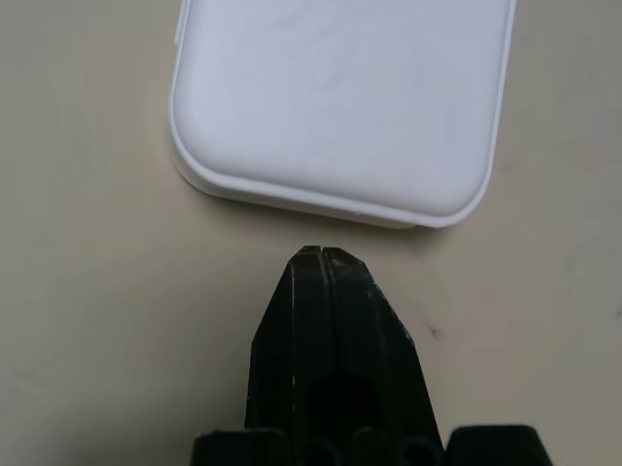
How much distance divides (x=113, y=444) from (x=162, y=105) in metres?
0.089

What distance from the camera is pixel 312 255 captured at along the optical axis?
0.110 metres

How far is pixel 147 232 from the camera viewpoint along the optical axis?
115 millimetres

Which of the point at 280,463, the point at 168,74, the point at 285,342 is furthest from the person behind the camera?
the point at 168,74

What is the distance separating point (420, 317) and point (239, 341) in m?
0.056

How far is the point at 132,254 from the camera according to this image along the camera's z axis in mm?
113

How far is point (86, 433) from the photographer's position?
4.18 inches

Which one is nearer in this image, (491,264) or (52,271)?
(52,271)

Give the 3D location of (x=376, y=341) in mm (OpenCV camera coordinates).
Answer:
(12, 21, 86)

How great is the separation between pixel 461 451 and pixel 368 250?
0.073 metres

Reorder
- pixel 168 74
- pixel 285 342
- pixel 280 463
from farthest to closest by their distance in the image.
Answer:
pixel 168 74
pixel 285 342
pixel 280 463

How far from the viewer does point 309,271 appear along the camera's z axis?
10.3 cm

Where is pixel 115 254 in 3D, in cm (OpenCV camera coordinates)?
(-5.0, 0.5, 11.2)

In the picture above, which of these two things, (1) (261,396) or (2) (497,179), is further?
(2) (497,179)

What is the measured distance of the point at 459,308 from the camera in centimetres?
14.4

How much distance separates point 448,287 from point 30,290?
0.385ft

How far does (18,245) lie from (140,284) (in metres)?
0.030

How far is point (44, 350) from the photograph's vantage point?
105mm

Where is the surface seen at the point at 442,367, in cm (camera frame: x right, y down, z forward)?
(4.0, 4.1, 14.0)

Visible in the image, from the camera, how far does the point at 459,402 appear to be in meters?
0.140

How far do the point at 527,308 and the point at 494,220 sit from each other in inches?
1.21

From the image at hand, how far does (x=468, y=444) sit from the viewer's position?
65mm
